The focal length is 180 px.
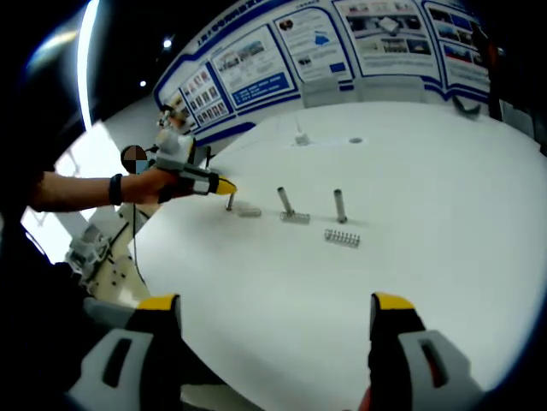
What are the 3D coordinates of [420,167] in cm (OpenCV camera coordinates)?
(30.3, -9.5, 28.1)

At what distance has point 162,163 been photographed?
275 mm

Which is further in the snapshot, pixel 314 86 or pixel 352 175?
pixel 314 86

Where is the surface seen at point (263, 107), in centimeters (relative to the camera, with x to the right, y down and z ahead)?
(-18.8, -154.0, 231.8)

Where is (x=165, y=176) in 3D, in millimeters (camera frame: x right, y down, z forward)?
(-206, -66, 283)

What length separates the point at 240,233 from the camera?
1.102 feet

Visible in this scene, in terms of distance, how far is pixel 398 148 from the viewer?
1.163 feet

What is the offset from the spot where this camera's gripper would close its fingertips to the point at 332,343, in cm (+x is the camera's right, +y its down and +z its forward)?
(5.5, 7.8, 2.2)

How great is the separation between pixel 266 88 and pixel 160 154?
7.863 feet

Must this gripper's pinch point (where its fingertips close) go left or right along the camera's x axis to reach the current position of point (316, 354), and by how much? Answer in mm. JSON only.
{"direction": "right", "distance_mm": 39}

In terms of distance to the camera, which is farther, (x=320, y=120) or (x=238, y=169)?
(x=320, y=120)

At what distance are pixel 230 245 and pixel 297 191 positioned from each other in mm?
172

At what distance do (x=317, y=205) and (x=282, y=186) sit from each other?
0.12m

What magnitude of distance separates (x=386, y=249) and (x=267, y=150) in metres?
0.53

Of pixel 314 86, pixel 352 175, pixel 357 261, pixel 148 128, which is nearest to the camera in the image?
pixel 357 261

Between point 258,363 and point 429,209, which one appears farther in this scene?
point 429,209

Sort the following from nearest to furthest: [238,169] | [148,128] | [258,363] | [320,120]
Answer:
[258,363] → [238,169] → [320,120] → [148,128]

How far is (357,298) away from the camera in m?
0.17

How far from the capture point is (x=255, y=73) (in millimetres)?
1906

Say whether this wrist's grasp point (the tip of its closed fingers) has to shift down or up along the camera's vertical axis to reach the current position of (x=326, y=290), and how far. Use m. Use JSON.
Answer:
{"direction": "down", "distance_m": 0.034}

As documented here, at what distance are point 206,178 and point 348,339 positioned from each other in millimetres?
348

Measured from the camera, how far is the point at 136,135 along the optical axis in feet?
9.74

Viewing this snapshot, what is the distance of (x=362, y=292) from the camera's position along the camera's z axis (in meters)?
0.18

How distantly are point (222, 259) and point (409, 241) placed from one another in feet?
0.99

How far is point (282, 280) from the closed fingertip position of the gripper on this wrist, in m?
0.11

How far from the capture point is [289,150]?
55.0cm

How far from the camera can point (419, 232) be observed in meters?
0.20
